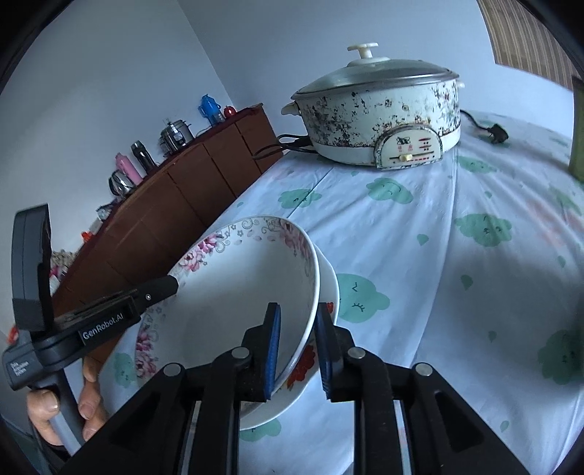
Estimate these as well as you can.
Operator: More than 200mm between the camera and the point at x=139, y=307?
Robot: No
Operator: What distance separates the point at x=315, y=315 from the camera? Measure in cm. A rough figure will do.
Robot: 10cm
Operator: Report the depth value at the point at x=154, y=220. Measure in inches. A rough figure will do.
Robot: 59in
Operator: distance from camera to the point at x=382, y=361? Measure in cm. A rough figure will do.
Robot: 7cm
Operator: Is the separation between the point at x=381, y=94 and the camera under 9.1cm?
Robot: No
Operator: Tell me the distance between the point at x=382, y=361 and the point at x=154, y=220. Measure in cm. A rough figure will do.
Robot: 184cm
